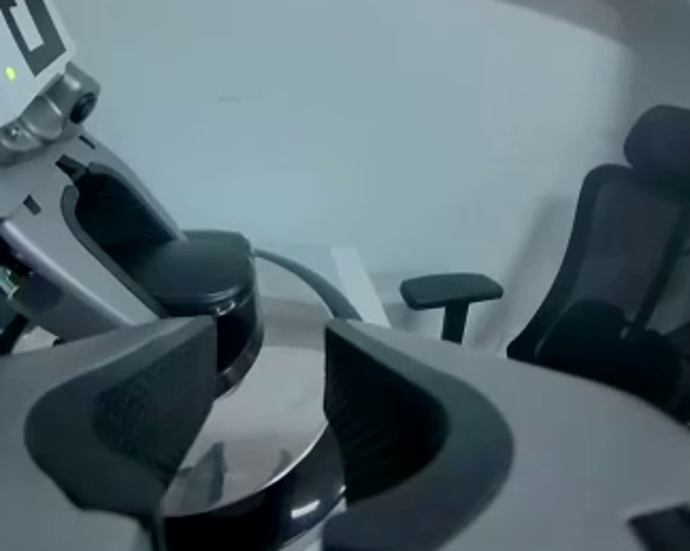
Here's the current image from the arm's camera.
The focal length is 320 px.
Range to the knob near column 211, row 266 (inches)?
6.2 inches.

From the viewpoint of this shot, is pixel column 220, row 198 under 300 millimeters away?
No.

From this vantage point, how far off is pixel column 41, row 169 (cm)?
9.0 centimeters.

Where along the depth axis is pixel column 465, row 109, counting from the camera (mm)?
654 millimeters.

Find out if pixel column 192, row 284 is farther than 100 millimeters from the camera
Yes.

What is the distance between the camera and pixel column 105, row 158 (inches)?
5.4 inches.

